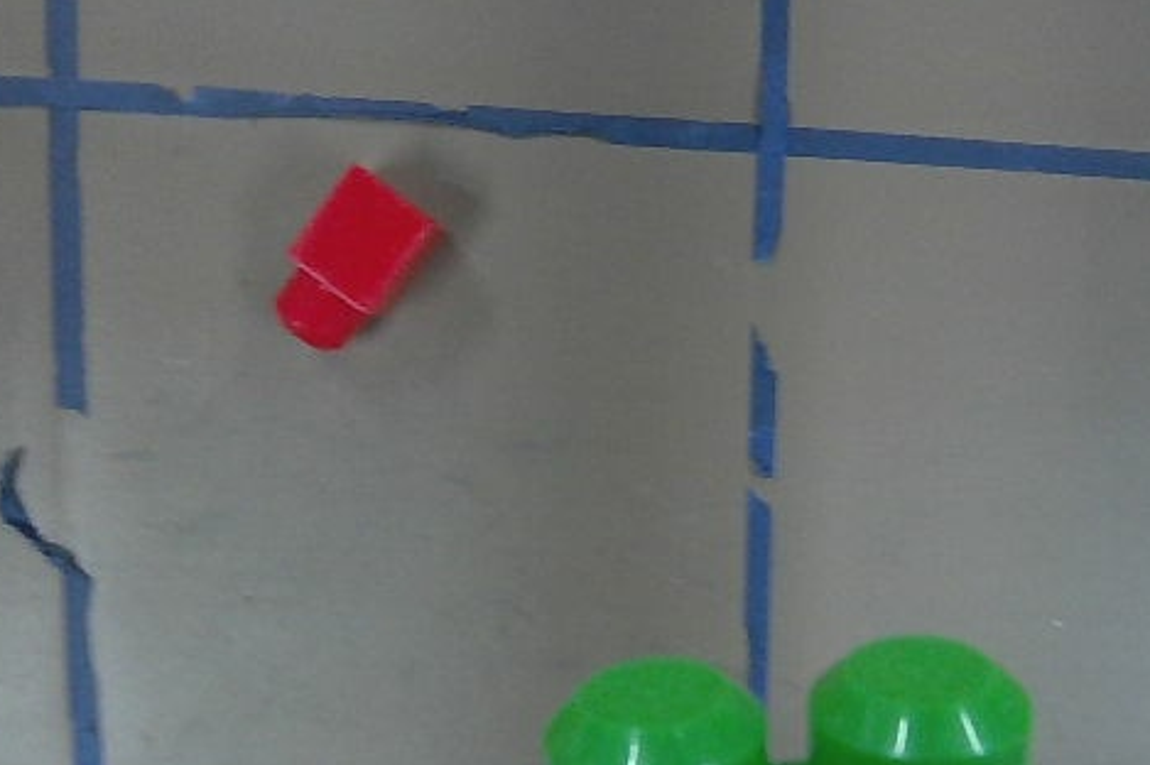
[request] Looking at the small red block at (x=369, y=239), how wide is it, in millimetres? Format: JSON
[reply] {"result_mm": 34}
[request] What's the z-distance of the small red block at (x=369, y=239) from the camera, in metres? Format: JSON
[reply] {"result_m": 0.362}
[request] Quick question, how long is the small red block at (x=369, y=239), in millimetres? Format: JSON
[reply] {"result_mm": 58}
